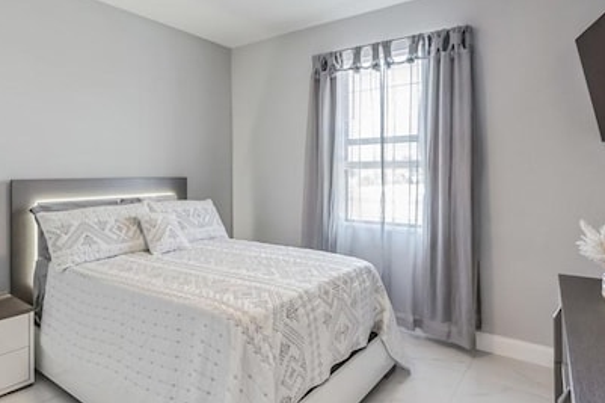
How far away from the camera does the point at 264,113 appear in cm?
409

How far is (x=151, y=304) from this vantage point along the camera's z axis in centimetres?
182

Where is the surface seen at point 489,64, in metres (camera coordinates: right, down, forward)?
(1.29, -0.99, 3.07)

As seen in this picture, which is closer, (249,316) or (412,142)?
(249,316)

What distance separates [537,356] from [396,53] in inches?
93.3

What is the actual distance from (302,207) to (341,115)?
3.03 feet

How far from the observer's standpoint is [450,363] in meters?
3.02

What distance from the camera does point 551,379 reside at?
286cm

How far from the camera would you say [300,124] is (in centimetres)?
389

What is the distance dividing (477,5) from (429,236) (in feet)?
5.61

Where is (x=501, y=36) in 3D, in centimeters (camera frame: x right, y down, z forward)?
(135, -116, 301)

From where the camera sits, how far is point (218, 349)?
5.21 feet

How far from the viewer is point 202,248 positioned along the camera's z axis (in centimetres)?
289

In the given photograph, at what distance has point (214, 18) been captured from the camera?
3430mm

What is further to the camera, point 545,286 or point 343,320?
point 545,286

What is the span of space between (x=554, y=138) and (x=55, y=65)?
3480mm

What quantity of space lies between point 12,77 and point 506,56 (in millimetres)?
3404

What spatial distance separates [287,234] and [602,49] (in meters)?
2.69

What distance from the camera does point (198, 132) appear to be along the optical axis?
3937mm

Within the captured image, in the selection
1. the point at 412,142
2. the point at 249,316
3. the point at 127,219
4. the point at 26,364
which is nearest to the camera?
the point at 249,316

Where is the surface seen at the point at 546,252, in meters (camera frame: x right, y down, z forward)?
(1.57, 0.32, 3.01)

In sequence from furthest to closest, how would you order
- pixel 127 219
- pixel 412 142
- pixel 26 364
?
pixel 412 142 → pixel 127 219 → pixel 26 364

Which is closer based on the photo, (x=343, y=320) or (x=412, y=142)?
(x=343, y=320)
